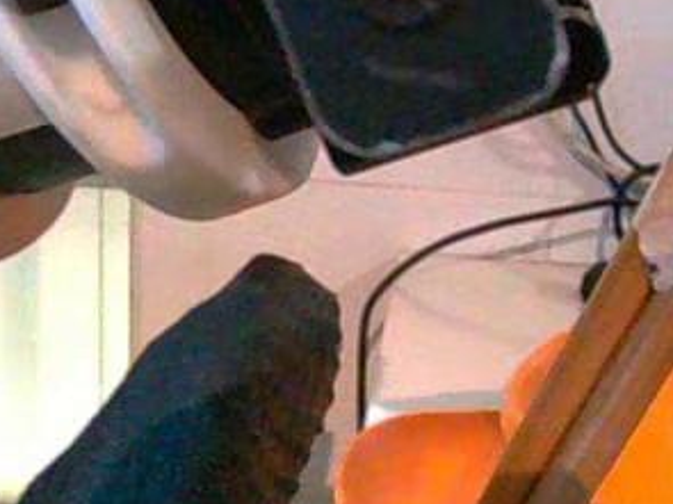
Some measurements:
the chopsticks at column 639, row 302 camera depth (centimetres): 9.2
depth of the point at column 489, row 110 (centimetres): 7.6
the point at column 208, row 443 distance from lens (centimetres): 7.2
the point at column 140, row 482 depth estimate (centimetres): 6.8
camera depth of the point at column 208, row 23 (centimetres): 8.7
